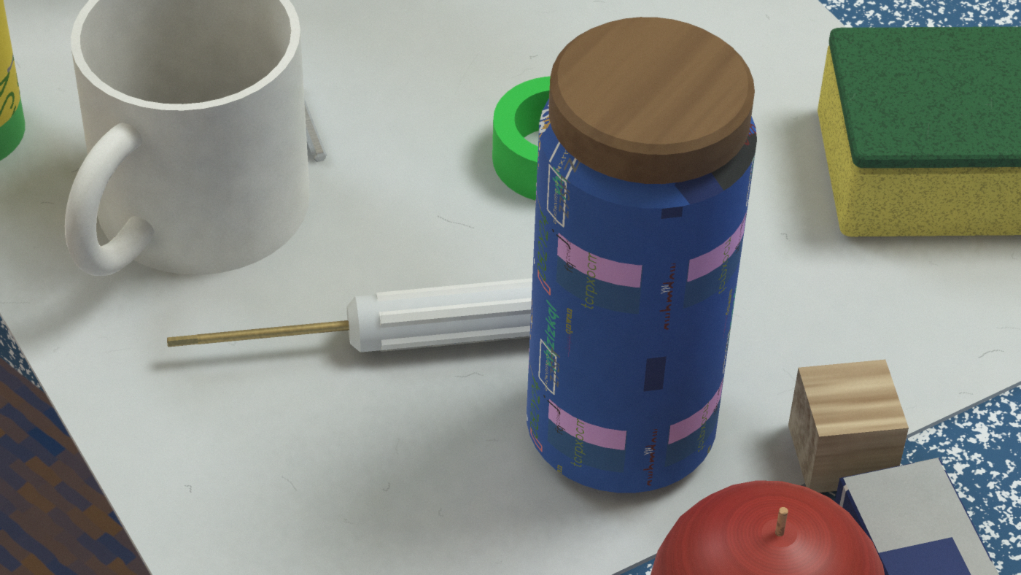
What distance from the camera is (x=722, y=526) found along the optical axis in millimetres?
641

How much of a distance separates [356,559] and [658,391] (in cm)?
10.9

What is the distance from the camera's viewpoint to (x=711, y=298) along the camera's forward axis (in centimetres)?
66.1

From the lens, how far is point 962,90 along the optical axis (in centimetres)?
79.7

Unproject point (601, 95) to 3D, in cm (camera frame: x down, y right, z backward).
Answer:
(-5.3, 2.5, -62.4)

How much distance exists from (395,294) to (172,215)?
0.081 meters

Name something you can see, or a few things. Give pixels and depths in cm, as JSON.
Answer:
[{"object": "mug", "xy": [187, 156], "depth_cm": 74.3}, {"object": "screwdriver", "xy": [413, 318], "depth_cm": 74.8}]

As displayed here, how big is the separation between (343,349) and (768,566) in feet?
0.629

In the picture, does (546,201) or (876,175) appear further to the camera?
(876,175)

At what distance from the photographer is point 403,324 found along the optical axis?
0.748m

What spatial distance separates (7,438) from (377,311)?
96.0 centimetres

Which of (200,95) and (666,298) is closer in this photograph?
(666,298)

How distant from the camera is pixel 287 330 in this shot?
2.466 feet

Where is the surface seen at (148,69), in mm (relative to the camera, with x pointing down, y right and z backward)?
(-77, -128, -804)

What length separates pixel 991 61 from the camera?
80.8 centimetres

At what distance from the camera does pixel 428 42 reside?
87.0 centimetres

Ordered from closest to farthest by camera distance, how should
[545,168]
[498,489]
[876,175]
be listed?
1. [545,168]
2. [498,489]
3. [876,175]

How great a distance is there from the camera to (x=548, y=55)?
86.6 centimetres
